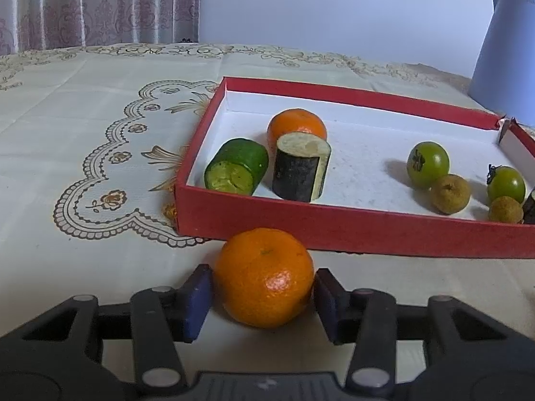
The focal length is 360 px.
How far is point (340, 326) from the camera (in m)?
0.101
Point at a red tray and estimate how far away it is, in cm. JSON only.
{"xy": [363, 117], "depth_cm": 33.9}
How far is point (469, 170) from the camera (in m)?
0.295
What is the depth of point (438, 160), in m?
0.242
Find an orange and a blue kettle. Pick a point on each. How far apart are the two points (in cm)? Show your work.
Orange: pixel (261, 270), depth ~ 13.3 cm
Blue kettle: pixel (517, 74), depth ~ 43.9 cm
Difference in the image plane ~ 44.7 cm
Depth difference = 43.9 - 13.3 = 30.6 cm
Straight-line distance = sqrt(difference in the image plane**2 + depth difference**2) = sqrt(44.7**2 + 30.6**2) = 54.2 cm
